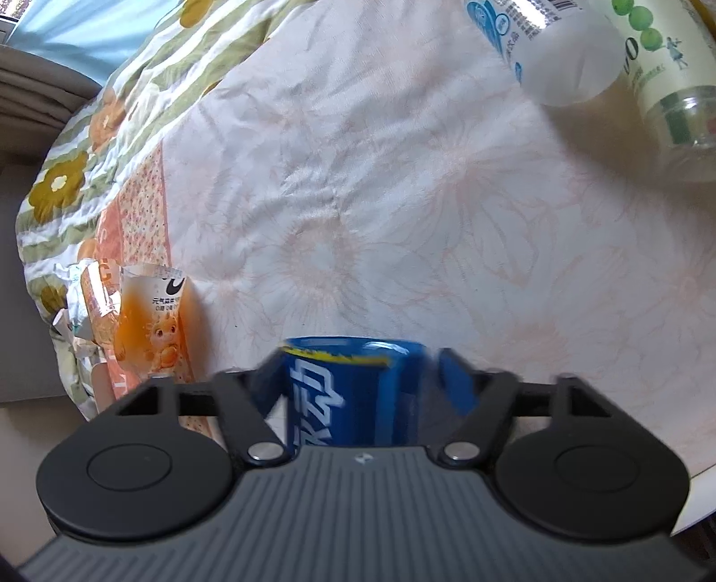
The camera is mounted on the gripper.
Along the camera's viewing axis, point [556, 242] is 5.5 in out.
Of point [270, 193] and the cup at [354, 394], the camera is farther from point [270, 193].
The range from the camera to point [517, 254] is 5.8 in.
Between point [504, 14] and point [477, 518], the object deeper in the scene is point [504, 14].
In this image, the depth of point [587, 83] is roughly 4.5 in.
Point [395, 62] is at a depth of 7.1 in.
